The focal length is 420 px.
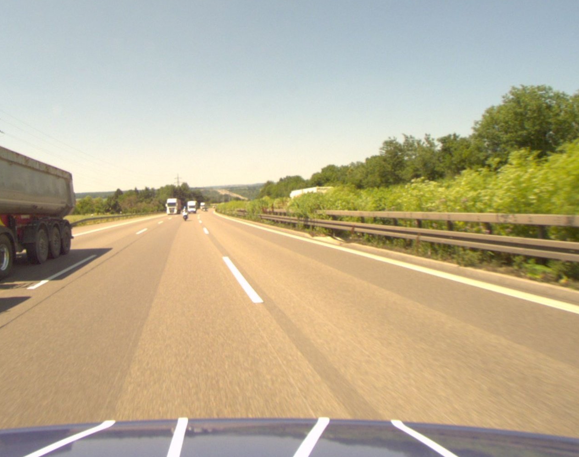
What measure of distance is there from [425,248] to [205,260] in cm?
591

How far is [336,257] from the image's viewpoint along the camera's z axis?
13.1 meters

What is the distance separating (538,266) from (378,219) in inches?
242

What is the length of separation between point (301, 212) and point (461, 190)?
10.7m

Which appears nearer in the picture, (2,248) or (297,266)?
(2,248)

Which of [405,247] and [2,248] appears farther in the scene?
[405,247]

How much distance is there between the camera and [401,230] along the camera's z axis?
1479 centimetres

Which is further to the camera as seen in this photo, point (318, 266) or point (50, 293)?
point (318, 266)

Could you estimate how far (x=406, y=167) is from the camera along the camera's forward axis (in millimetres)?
72909

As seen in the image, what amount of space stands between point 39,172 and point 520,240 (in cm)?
1173

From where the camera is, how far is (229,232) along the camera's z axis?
2512cm

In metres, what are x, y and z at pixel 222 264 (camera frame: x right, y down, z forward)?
(-1.96, 1.02, 11.80)

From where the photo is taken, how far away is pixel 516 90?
4458 centimetres

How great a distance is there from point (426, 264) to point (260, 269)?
379cm

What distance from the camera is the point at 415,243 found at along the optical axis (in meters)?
12.2

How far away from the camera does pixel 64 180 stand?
13238 millimetres

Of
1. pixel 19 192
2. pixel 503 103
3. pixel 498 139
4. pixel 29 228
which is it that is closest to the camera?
pixel 19 192

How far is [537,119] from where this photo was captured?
4352 centimetres

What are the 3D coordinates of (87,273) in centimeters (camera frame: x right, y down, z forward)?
(-522, 120, 995)

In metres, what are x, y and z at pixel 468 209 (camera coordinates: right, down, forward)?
(3.93, -0.47, 11.04)

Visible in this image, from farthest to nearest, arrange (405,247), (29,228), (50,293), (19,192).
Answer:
(405,247), (29,228), (19,192), (50,293)

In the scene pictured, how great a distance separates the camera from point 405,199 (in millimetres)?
14362

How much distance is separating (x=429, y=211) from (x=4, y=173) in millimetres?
12116
